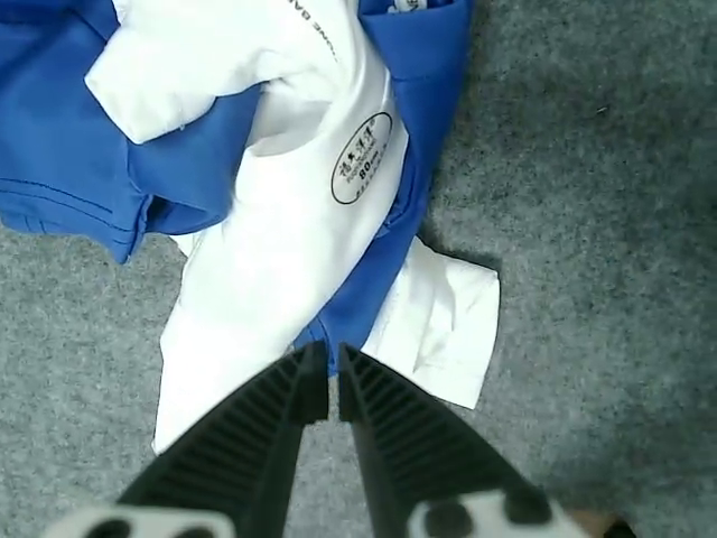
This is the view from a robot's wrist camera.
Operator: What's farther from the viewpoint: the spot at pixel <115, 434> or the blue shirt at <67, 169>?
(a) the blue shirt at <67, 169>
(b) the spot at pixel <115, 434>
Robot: (b) the spot at pixel <115, 434>
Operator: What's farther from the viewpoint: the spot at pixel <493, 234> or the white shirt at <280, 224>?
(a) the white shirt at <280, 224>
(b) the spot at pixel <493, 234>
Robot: (b) the spot at pixel <493, 234>
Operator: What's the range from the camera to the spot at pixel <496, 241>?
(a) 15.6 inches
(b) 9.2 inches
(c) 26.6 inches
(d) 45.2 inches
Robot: (b) 9.2 inches
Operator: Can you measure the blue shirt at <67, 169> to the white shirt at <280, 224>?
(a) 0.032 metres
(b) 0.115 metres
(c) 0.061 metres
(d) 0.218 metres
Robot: (b) 0.115 metres
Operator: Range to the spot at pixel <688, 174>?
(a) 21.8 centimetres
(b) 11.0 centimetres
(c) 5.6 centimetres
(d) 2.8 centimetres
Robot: (a) 21.8 centimetres
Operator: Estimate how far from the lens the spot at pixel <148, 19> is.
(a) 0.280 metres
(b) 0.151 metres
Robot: (b) 0.151 metres
